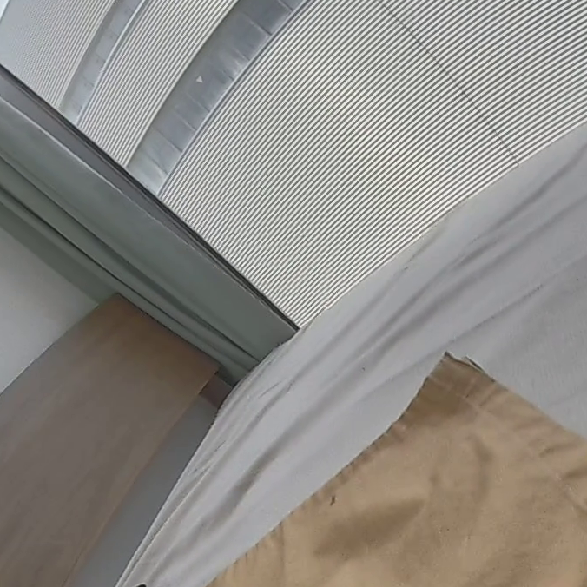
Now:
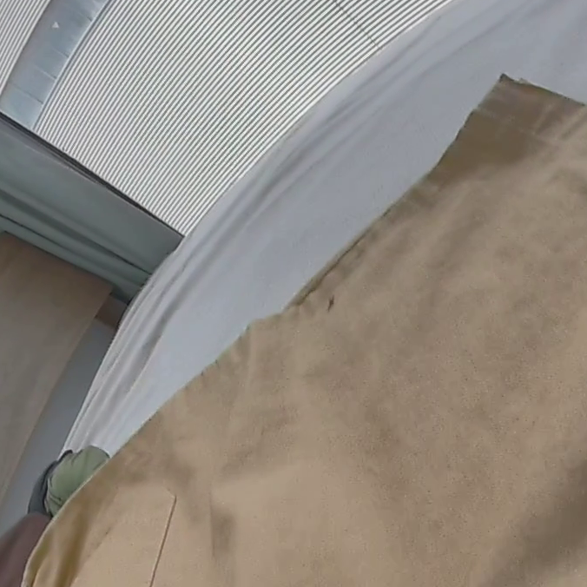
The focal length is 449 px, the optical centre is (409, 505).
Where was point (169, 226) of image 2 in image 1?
[284, 316]
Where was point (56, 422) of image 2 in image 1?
[139, 503]
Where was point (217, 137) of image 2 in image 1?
[340, 235]
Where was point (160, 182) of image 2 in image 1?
[278, 271]
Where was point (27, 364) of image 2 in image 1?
[122, 436]
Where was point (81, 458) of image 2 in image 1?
out of view
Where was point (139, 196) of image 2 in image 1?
[256, 282]
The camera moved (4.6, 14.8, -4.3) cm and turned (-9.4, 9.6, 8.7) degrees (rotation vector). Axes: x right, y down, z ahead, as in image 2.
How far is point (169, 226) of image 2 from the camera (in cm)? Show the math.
Match in image 1: (284, 316)
Lens distortion: too large to triangulate
Estimated depth ≈ 106.6 cm
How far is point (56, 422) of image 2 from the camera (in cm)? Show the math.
Match in image 1: (139, 503)
Lens distortion: too large to triangulate
Estimated depth ≈ 89.0 cm
